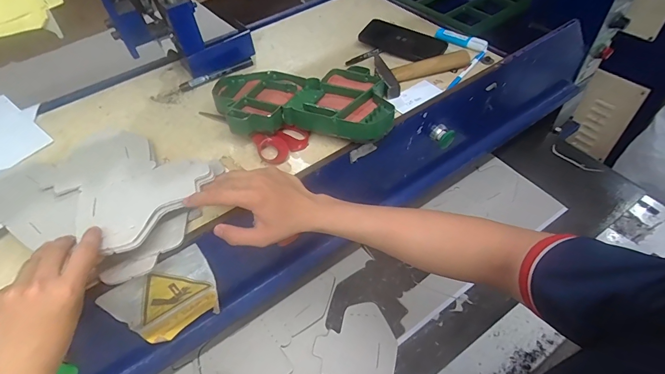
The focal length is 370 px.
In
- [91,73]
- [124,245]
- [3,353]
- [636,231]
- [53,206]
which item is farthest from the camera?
[91,73]

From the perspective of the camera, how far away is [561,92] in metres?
0.866

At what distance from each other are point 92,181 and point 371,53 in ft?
1.673

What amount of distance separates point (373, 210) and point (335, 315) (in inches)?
13.04

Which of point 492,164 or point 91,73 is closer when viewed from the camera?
point 492,164

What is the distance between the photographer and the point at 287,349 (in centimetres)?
68.4

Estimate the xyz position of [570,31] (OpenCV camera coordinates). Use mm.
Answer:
(471, -309, 735)

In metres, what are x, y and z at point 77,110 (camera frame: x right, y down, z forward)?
(-0.457, -0.138, 0.665)

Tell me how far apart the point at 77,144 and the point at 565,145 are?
1.067m

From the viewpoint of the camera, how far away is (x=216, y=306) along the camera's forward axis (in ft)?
1.885

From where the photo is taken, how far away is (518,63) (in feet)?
2.232

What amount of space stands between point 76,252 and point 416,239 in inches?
14.50

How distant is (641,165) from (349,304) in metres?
1.217

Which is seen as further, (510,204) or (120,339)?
(510,204)

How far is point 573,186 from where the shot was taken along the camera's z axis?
2.832 feet

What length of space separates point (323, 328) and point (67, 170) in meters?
0.497

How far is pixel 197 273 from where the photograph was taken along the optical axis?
51.5 cm

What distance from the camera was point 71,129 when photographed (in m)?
0.634

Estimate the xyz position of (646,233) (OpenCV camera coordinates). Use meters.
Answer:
(0.688, 0.103, 0.812)

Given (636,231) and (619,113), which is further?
(619,113)

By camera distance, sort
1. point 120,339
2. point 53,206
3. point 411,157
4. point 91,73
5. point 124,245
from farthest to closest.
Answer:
point 91,73 > point 411,157 > point 120,339 > point 53,206 > point 124,245

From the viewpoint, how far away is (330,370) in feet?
2.154

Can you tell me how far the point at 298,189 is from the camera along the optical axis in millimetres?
484
